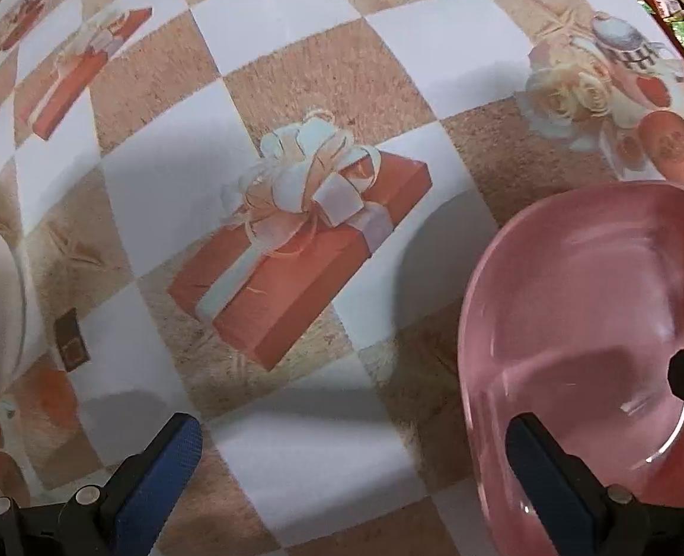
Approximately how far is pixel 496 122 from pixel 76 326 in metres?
0.203

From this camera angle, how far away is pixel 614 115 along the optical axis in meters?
0.124

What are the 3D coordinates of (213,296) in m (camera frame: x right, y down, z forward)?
(-0.049, 0.007, 0.130)

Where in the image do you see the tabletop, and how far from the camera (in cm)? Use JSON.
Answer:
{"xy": [292, 55], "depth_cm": 13.5}

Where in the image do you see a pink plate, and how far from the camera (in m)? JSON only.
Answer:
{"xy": [598, 359], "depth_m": 0.116}

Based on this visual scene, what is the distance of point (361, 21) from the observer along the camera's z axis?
0.134 m

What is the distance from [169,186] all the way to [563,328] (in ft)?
0.544

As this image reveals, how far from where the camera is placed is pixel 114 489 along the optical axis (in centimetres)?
6.0

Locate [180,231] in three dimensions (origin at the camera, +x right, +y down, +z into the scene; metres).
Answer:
(-0.064, -0.019, 0.132)

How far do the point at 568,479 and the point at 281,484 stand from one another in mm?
105

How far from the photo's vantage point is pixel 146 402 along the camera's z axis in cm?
12.9

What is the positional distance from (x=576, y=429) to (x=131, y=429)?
0.189 meters

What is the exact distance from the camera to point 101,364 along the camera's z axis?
0.132 m

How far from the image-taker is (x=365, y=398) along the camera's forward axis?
0.125 m

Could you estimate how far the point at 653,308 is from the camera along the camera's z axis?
4.51 inches

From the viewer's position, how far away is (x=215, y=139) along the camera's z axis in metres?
0.134
